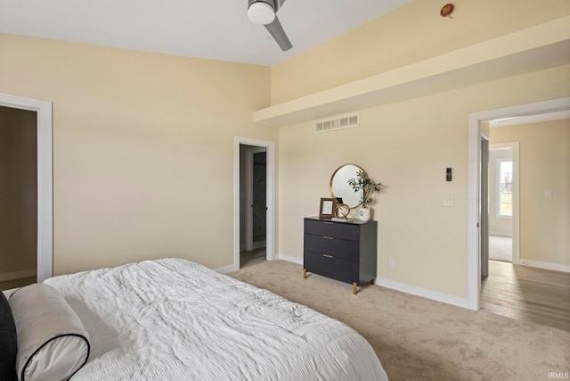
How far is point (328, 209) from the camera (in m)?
3.986
